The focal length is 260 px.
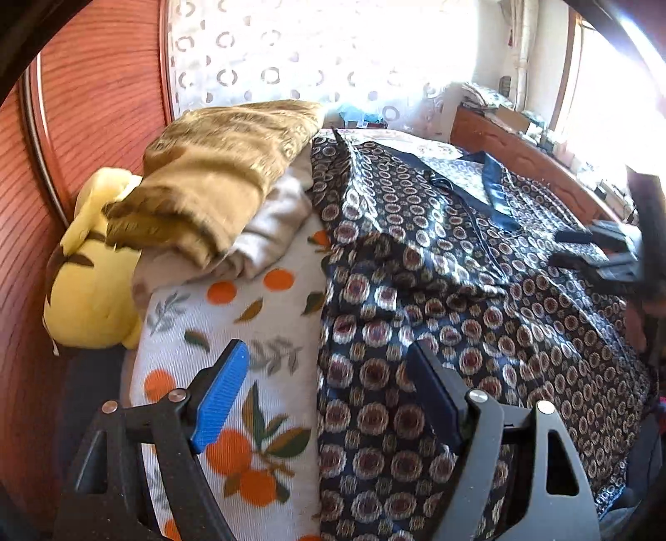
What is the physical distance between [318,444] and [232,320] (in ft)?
0.282

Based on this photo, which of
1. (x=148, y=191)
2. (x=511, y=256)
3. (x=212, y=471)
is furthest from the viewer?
(x=511, y=256)

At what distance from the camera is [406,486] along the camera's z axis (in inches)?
3.41

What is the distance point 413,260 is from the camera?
0.520 ft

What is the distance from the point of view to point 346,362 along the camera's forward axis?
0.424 ft

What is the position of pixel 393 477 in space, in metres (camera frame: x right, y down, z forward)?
(0.031, 0.093, 0.091)

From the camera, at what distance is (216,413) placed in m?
0.075

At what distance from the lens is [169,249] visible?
14.7 centimetres

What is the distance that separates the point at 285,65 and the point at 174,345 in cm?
198.5

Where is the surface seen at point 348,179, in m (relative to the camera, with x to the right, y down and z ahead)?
(0.017, -0.081, 0.199)

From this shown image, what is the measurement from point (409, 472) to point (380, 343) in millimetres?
72

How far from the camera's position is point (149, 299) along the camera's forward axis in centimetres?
15.3

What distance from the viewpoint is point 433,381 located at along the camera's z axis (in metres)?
0.082

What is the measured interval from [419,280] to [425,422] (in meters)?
0.090

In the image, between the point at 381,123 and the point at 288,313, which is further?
the point at 381,123

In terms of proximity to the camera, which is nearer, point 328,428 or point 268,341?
point 328,428

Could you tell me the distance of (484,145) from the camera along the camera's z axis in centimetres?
149.6

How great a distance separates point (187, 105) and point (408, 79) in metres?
1.715

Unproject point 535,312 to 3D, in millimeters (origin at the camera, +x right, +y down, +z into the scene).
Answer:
(182, 29, 168)

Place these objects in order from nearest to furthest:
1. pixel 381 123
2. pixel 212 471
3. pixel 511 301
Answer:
pixel 212 471 → pixel 511 301 → pixel 381 123

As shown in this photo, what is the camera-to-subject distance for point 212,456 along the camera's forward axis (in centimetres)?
9.2

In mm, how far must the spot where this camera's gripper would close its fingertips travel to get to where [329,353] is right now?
6

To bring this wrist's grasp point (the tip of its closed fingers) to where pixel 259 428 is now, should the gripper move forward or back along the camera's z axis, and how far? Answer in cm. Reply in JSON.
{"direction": "back", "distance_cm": 2.3}

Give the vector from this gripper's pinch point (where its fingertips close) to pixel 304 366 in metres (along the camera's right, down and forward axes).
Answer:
(-0.012, 0.012, 0.003)

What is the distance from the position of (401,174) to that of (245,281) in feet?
0.741

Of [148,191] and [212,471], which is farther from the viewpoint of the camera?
[148,191]

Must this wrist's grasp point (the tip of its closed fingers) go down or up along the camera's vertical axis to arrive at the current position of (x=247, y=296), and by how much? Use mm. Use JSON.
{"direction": "up", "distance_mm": 23}
